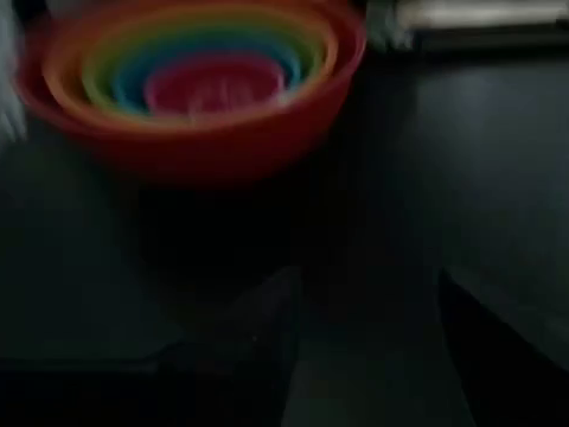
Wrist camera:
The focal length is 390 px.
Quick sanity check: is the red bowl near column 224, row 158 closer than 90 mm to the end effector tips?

nope

